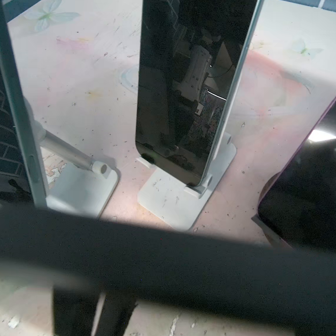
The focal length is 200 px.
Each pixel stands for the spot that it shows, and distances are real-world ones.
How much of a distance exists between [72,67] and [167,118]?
0.281 metres

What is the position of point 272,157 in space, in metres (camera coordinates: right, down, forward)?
(0.121, -0.012, 0.216)

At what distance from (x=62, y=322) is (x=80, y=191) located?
0.164 m

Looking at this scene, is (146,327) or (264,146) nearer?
(146,327)

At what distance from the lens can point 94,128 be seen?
27.8cm

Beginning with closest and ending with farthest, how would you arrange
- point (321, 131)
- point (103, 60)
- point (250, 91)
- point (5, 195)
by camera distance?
point (321, 131) < point (5, 195) < point (250, 91) < point (103, 60)

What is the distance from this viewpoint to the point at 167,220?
0.201 m

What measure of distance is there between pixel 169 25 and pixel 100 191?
161 mm

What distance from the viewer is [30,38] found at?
410 millimetres

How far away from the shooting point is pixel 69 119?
294 mm

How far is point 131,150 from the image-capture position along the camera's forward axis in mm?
251

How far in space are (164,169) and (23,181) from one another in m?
0.097

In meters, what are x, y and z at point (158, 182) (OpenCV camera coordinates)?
(-0.009, 0.016, 0.222)

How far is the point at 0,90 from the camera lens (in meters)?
0.115

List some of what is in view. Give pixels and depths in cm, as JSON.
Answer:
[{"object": "hinged white stand", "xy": [82, 188], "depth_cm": 22.7}]

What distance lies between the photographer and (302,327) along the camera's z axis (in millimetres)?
55

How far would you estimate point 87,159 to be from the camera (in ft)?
0.700

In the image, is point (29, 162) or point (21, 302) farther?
point (21, 302)
